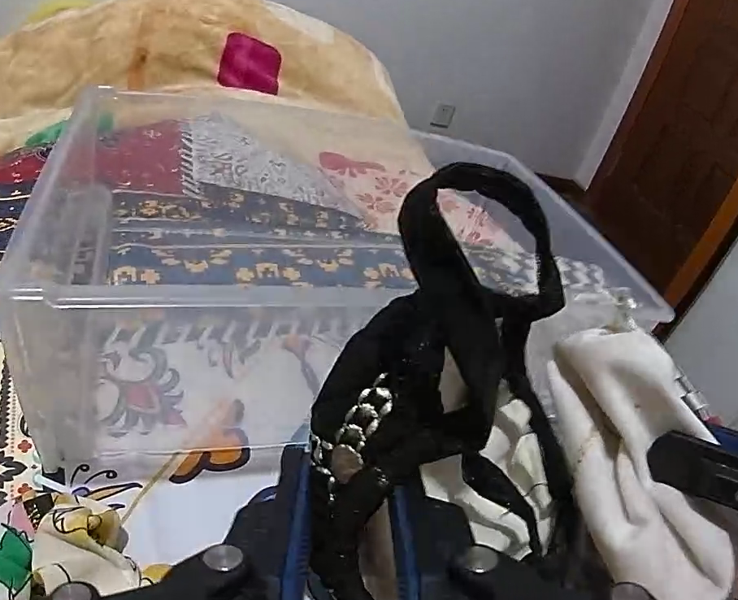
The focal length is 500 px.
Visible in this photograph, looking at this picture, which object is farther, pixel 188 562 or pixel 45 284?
pixel 45 284

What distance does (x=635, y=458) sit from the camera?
0.148m

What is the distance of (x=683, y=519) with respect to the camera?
0.130 metres

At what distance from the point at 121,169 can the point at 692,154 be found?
2050 mm

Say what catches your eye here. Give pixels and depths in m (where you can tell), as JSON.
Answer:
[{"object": "beige blanket", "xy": [158, 49], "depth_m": 0.536}, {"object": "floral cloth", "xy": [68, 545], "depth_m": 0.102}, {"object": "clear plastic box", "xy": [60, 301]}, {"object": "pouch", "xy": [621, 455], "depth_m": 0.150}]

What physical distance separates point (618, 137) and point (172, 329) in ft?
7.653

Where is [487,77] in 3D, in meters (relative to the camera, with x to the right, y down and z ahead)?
(0.442, -0.833, 1.701)

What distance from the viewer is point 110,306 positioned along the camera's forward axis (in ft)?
0.341

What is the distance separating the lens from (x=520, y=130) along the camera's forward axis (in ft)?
6.333

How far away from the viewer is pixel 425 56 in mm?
1565

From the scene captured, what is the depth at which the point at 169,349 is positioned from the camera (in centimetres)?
12.2

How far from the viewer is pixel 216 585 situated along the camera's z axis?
0.066 meters

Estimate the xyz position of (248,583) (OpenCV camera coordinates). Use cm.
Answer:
(-2.0, 4.6, 7.0)

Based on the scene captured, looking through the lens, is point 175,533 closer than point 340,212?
Yes

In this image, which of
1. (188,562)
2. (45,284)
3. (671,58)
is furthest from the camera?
(671,58)

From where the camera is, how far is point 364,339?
0.108 metres

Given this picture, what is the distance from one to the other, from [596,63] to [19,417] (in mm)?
2241

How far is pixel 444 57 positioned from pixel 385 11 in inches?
11.22
